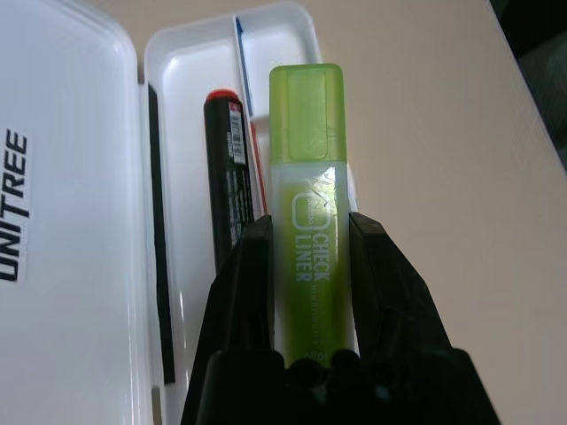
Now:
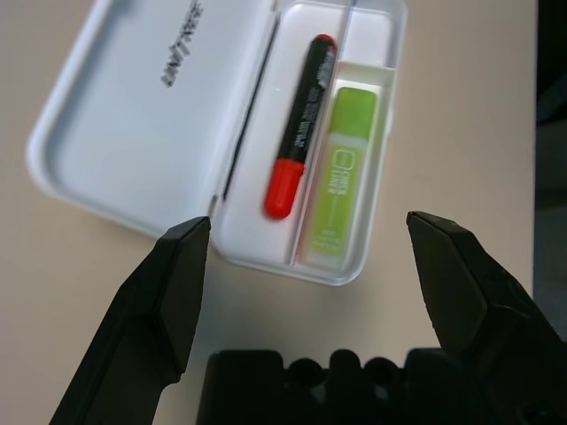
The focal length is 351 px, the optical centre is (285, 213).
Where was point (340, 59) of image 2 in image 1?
[251, 114]
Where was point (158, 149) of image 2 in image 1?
[28, 388]
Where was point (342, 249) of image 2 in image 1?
hidden
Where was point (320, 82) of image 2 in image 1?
[235, 159]
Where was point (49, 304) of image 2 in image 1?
out of view
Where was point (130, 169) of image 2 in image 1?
out of view
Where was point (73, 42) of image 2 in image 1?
out of view
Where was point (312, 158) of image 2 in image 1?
hidden
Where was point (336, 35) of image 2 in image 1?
[234, 83]
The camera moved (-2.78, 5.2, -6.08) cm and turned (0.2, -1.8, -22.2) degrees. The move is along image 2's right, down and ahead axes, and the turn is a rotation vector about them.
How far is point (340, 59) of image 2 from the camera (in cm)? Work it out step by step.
In image 1: (251, 114)
Lens distortion: small
With the camera's turn undone = (251, 114) rotated by (-0.2, 1.8, 22.2) degrees = (301, 112)
Parallax in y = 112 - 59 = 53 px
Pixels from centre = 112 - 213 = -101 px
Depth = (focal length * move down - pixels from centre * move ahead) / parallax = (351 * 5.2 - (-101) * (-6.08)) / 53 = (1825.2 - 614.08) / 53 = 1211.12 / 53 = 22.9 cm
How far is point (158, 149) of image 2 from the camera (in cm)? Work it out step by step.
In image 1: (28, 388)
Lens distortion: small
With the camera's turn undone = (28, 388) rotated by (-0.2, 1.8, 22.2) degrees = (-2, 280)
Parallax in x = -2 - 158 = -160 px
Pixels from centre = -2 - 285 = -287 px
Depth = (focal length * move right - pixels from centre * move ahead) / parallax = (351 * (-2.78) - (-287) * (-6.08)) / (-160) = (-975.78 - 1744.96) / (-160) = -2720.74 / (-160) = 17.0 cm
